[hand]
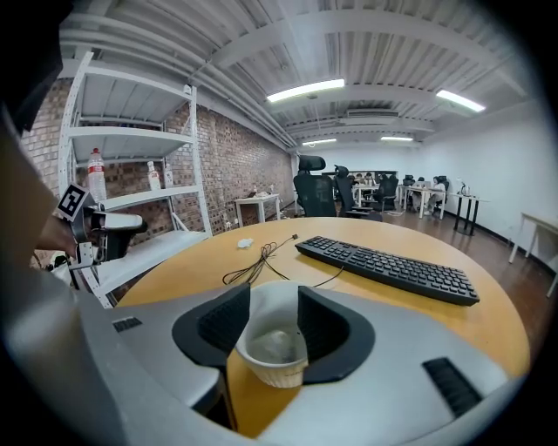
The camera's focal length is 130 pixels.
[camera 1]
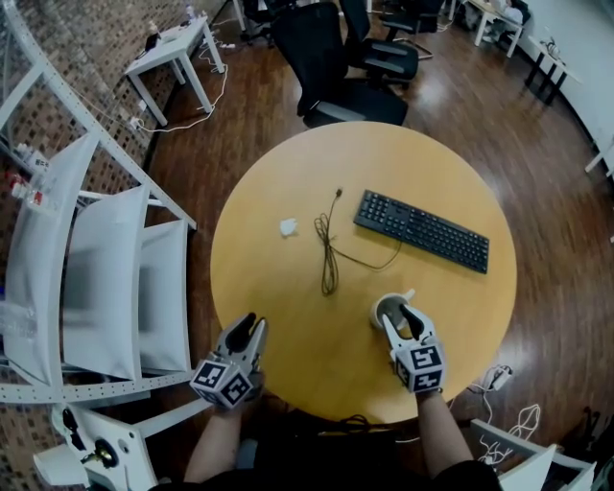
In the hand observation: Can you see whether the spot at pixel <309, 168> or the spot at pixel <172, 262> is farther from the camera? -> The spot at pixel <309, 168>
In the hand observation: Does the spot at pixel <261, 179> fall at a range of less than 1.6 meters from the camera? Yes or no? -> No
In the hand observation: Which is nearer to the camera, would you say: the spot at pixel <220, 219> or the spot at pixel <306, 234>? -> The spot at pixel <306, 234>
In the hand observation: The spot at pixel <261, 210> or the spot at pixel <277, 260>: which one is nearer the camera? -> The spot at pixel <277, 260>
